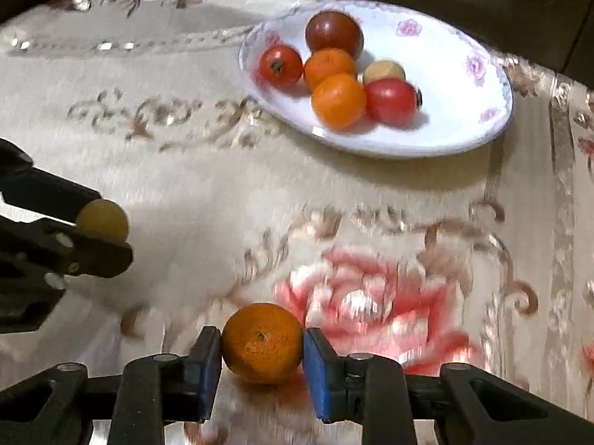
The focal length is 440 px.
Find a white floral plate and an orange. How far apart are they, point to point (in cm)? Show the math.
White floral plate: pixel (467, 95), depth ~ 27.2 cm
Orange: pixel (262, 342), depth ~ 13.3 cm
Difference across the image ~ 18.9 cm
Depth difference = 27.2 - 13.3 = 13.9 cm
Straight-line distance = sqrt(difference across the image**2 + depth difference**2) = sqrt(18.9**2 + 13.9**2) = 23.5 cm
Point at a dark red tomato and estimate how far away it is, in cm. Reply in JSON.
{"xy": [394, 102], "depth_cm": 24.4}
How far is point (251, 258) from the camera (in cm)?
21.2
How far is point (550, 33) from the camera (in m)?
0.278
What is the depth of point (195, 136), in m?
0.265
